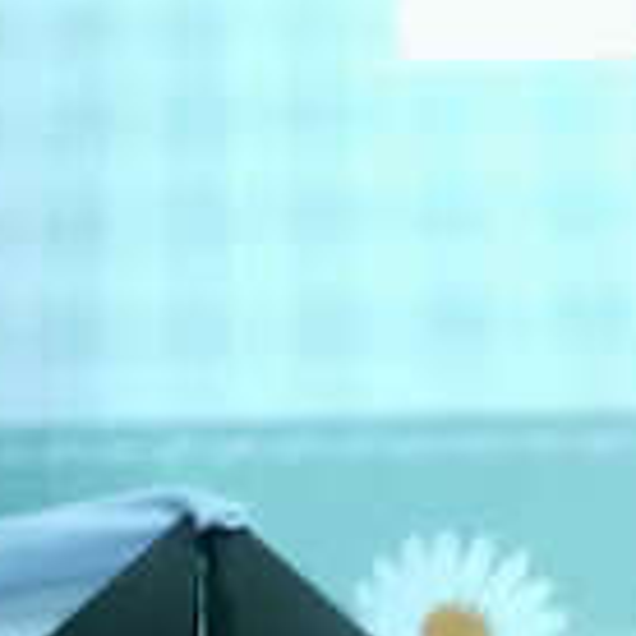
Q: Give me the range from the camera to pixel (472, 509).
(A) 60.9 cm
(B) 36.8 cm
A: (A)
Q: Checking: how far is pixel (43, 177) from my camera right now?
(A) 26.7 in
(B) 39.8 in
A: (A)
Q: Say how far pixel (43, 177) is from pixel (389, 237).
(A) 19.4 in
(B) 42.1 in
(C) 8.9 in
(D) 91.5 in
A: (C)
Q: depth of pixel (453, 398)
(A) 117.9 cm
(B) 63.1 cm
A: (B)
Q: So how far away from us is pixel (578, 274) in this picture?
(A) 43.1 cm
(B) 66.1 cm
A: (B)
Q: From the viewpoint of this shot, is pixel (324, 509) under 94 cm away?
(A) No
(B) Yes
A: (B)
